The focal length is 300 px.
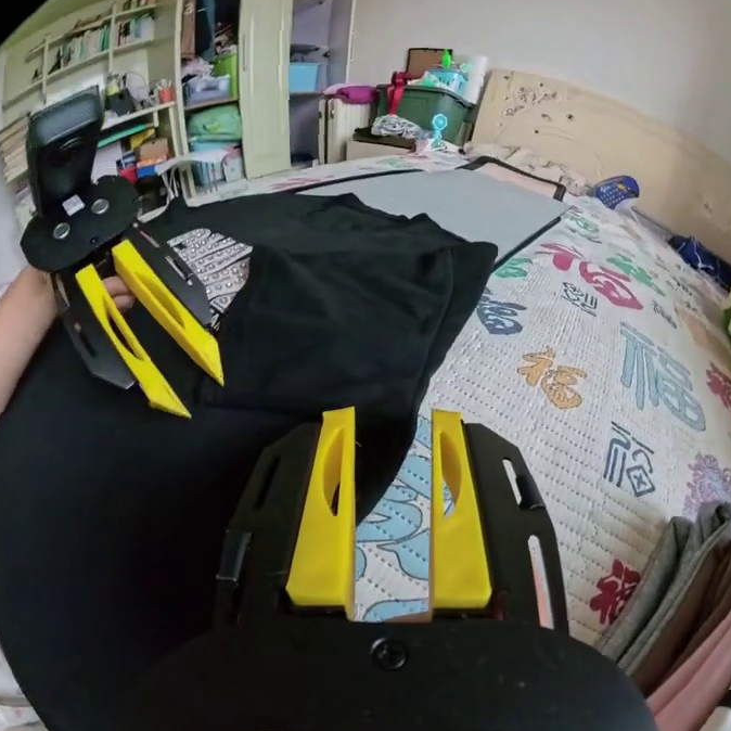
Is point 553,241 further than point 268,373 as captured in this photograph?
Yes

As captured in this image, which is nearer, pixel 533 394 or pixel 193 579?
pixel 193 579

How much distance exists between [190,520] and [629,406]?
0.540 metres

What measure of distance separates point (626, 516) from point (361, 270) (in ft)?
1.564

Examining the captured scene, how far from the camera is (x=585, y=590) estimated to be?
0.574 feet

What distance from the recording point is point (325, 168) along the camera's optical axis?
1.370 meters

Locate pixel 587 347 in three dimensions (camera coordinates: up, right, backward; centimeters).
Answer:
(4.1, 34.4, -40.3)

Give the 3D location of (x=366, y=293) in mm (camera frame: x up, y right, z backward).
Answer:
(99, 0, -417)

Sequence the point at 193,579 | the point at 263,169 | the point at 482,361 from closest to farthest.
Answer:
the point at 193,579, the point at 482,361, the point at 263,169

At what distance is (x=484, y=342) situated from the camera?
398mm

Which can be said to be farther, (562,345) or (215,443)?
(562,345)

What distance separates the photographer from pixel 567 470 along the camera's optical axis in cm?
26.2

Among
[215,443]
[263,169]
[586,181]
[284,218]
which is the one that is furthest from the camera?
[263,169]

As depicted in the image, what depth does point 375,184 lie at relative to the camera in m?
1.008

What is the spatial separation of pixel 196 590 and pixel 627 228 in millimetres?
2166

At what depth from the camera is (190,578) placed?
0.186 m

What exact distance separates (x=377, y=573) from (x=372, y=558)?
0.044ft

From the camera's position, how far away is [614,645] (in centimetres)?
12.3

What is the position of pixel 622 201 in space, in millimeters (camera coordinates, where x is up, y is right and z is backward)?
(1389, 1904, -1688)

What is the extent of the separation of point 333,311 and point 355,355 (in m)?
0.084

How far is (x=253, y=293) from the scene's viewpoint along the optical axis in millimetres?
403

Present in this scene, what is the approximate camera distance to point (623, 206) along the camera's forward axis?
1684mm

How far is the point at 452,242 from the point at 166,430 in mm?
568
